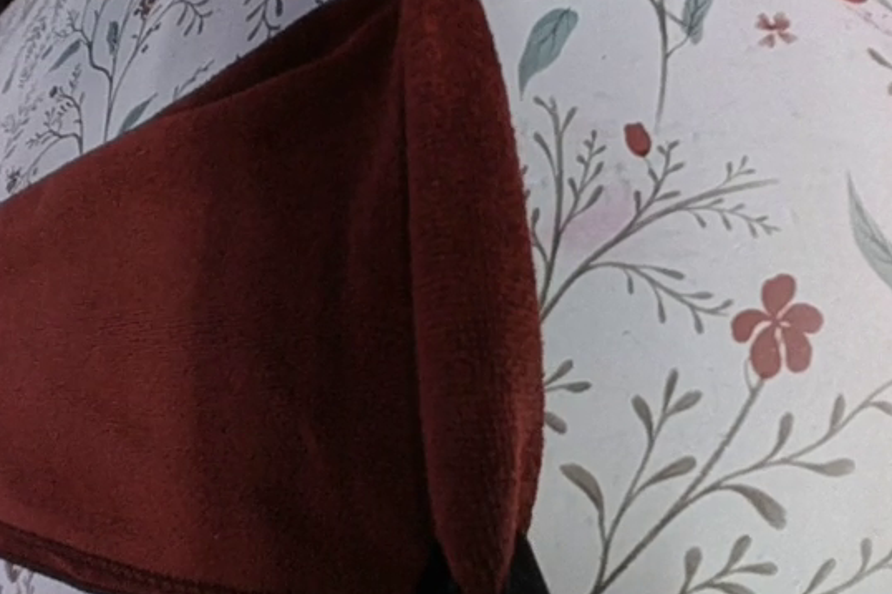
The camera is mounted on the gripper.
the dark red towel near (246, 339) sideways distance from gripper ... 5.4 centimeters to the left
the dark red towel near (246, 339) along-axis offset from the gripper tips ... 4.0 centimeters
